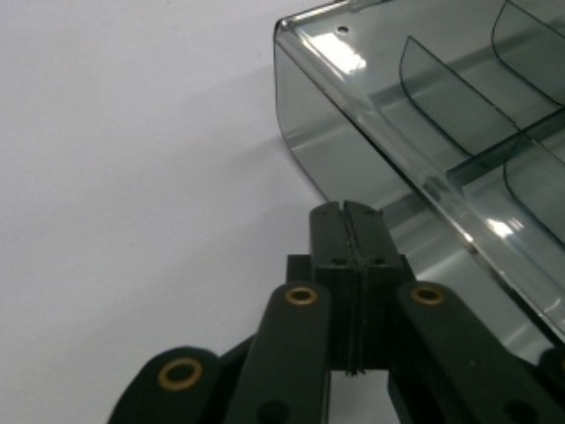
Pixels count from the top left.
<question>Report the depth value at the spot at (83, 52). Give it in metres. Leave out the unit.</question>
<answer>0.179</answer>
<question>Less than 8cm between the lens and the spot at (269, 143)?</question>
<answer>no</answer>
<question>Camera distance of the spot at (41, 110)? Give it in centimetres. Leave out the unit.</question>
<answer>15.9</answer>
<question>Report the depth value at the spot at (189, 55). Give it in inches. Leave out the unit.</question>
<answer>7.1</answer>
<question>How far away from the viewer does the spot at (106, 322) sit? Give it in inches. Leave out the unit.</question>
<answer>4.5</answer>
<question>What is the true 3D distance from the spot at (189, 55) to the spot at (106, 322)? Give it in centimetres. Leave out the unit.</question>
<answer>12.4</answer>
